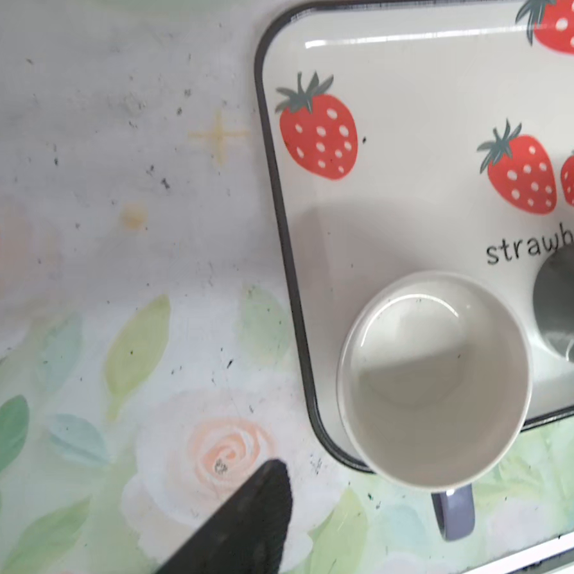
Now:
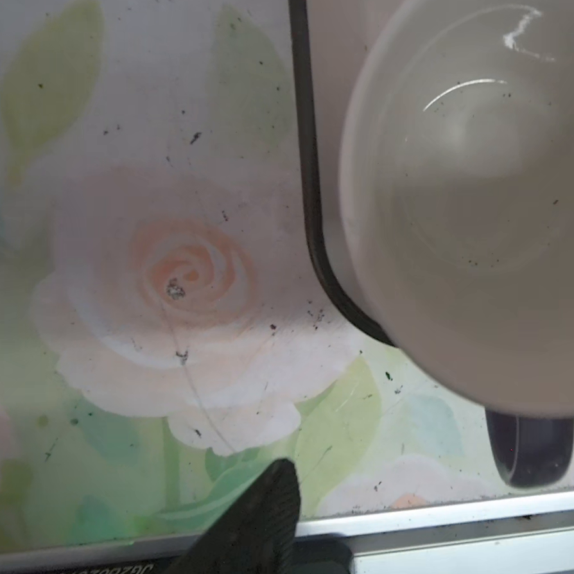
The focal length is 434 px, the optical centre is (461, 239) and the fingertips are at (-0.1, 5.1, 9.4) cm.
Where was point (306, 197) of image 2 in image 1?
[305, 385]
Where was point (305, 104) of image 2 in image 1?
[299, 327]
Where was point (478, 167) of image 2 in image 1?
[411, 348]
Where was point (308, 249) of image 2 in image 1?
[309, 419]
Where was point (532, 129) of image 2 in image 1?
[438, 319]
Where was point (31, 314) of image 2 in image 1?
[121, 508]
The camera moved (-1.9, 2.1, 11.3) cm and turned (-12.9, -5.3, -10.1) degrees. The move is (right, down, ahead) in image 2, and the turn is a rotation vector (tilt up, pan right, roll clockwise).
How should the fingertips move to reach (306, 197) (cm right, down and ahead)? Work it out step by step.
Match in image 1: (305, 385)
Lens distortion: small, but non-square pixels can throw off triangulation
Estimated depth ≈ 15.0 cm
Right of the camera ≈ -5.4 cm
Down from the camera ≈ -1.3 cm
From the fingertips = (right, down, depth) − fingertips = (-5.4, -1.3, 15.0) − (-0.1, 5.1, 9.4) = (-5.3, -6.4, 5.6) cm
If I closed now, would that point be between the fingertips? no
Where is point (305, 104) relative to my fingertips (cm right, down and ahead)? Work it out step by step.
Match in image 1: (299, 327)
Lens distortion: small, but non-square pixels can throw off triangulation
Estimated depth ≈ 14.4 cm
Right of the camera ≈ -5.2 cm
Down from the camera ≈ -4.2 cm
From the fingertips = (right, down, depth) − fingertips = (-5.2, -4.2, 14.4) − (-0.1, 5.1, 9.4) = (-5.1, -9.3, 5.0) cm
If I closed now, would that point be between the fingertips? no
